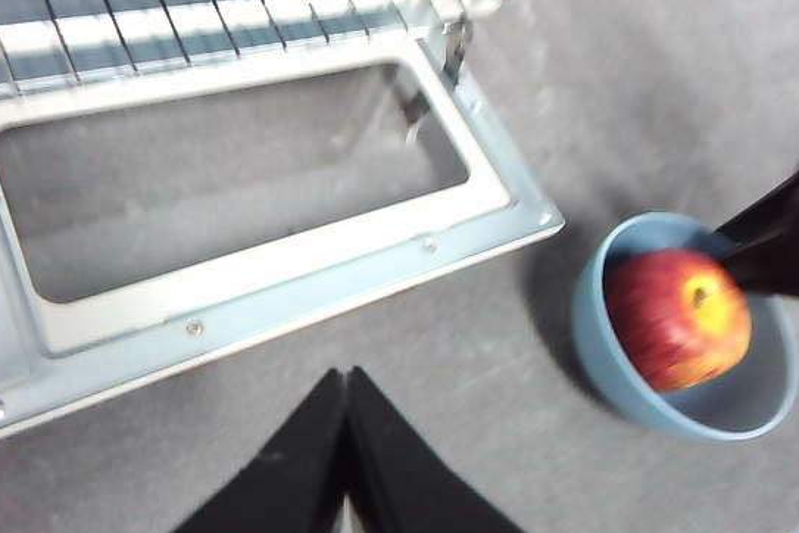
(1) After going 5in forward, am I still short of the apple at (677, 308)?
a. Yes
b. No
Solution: a
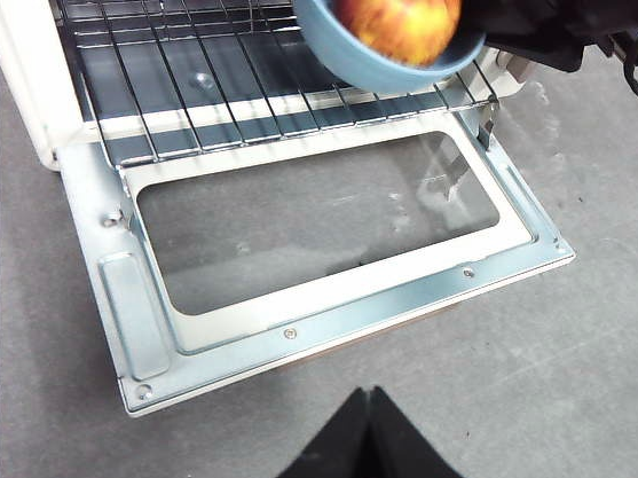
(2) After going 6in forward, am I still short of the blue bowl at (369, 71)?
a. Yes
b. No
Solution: a
